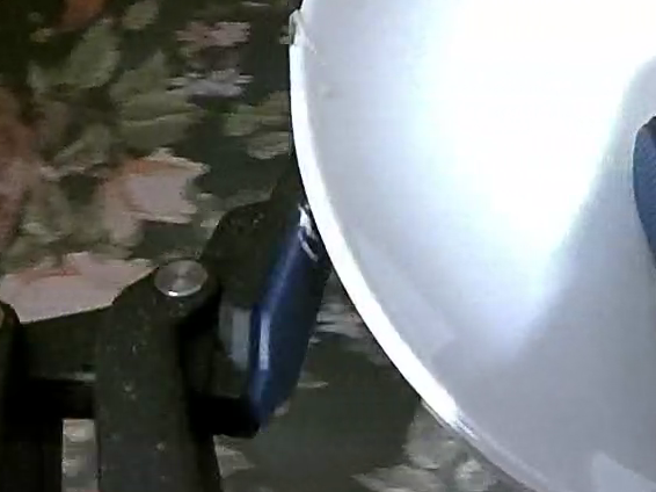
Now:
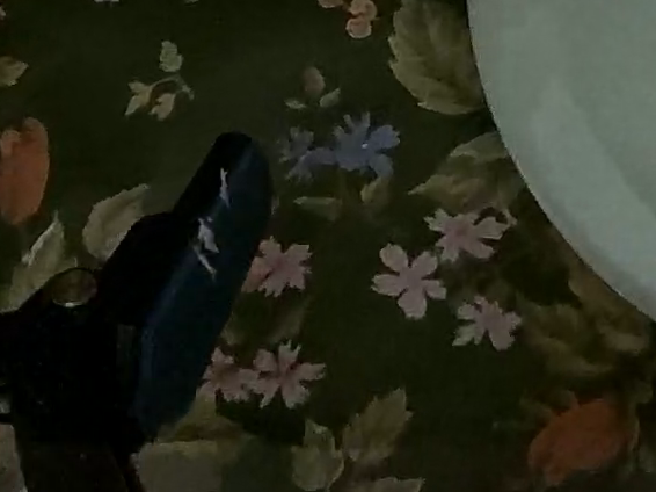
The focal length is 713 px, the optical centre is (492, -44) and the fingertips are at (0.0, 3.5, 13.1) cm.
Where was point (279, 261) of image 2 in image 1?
[231, 31]
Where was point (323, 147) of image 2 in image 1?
out of view
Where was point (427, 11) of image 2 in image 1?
out of view
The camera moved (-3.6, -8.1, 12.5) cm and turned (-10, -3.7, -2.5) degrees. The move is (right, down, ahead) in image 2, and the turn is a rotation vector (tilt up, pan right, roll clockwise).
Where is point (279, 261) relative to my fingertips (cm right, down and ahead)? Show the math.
Same point in image 1: (231, 31)
Lens distortion: too large to triangulate
Depth ≈ 12.8 cm
Right of the camera ≈ -4.2 cm
Down from the camera ≈ 6.1 cm
From the fingertips = (right, down, depth) - fingertips = (-4.2, 6.1, 12.8) - (0.0, 3.5, 13.1) = (-4.2, 2.6, -0.3) cm
Is that point where the fingertips would close? no
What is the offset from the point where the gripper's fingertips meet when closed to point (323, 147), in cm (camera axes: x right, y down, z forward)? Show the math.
Same point in image 1: out of view, so can't triangulate
Depth ≈ 14.3 cm
Right of the camera ≈ -3.5 cm
Down from the camera ≈ 4.0 cm
From the fingertips = (right, down, depth) - fingertips = (-3.5, 4.0, 14.3) - (0.0, 3.5, 13.1) = (-3.5, 0.5, 1.2) cm
Is that point where the fingertips would close? maybe
